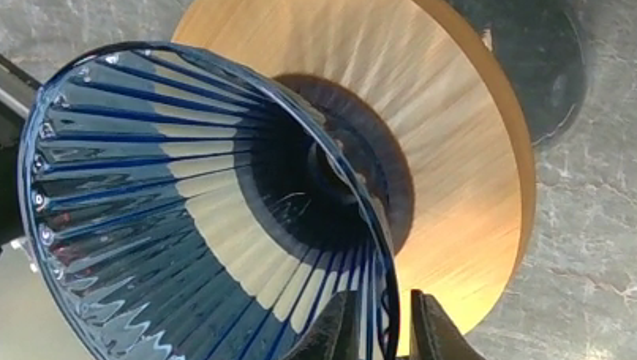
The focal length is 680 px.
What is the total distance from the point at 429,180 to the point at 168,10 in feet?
0.907

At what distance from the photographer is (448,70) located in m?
0.157

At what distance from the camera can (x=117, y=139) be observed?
0.170 metres

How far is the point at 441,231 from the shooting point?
17.5cm

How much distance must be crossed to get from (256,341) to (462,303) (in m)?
0.057

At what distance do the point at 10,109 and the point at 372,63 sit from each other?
444 millimetres

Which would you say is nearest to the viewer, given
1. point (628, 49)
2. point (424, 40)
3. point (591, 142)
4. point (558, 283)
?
point (424, 40)

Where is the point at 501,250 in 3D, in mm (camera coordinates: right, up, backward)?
(46, -18, -167)

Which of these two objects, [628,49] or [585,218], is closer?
[628,49]

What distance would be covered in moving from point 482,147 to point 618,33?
0.144 meters

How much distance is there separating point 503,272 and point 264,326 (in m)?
0.067

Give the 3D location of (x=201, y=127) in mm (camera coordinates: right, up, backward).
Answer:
(-29, 13, -180)

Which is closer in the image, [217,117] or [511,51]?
[217,117]

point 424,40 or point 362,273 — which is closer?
point 424,40

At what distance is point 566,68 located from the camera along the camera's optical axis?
0.284m

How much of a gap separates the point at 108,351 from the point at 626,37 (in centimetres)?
22.2

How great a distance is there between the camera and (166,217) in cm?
18.8

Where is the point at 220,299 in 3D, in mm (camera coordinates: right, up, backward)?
(-27, -34, -192)

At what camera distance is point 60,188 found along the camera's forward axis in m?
0.169

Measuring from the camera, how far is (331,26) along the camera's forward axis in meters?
0.170

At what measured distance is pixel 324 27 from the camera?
0.172 meters

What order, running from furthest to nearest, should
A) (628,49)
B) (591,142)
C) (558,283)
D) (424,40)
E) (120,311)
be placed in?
1. (558,283)
2. (591,142)
3. (628,49)
4. (120,311)
5. (424,40)

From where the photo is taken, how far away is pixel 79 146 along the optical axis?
165mm
